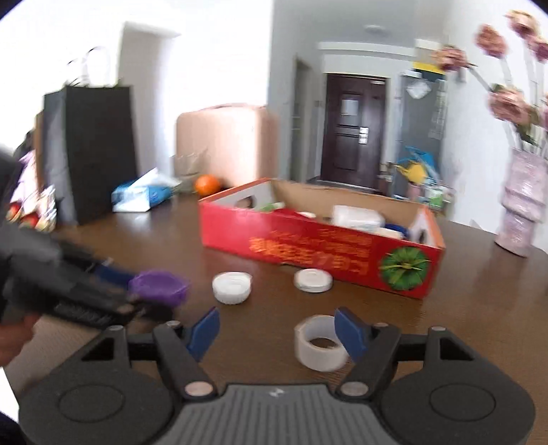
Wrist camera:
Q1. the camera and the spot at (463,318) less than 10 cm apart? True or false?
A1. False.

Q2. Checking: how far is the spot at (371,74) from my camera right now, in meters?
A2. 4.022 m.

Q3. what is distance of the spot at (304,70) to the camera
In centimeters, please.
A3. That's 368.4 cm.

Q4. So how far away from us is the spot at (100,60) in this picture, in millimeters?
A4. Close to 2031 mm.

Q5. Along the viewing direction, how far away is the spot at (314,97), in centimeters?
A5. About 416.1 cm from the camera.

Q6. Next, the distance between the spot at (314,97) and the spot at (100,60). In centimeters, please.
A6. They're about 334.2 cm apart.

